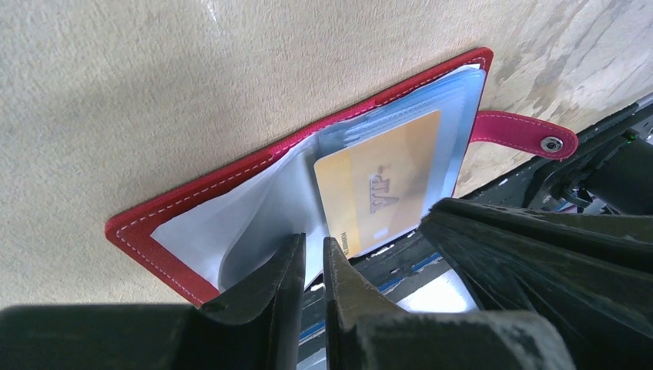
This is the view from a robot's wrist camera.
foreground pick, the spot at [331, 40] vs the spot at [309, 324] = the spot at [331, 40]
the spot at [92, 73] depth value = 0.075 m
the spot at [380, 198] to the spot at [331, 40] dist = 0.080 m
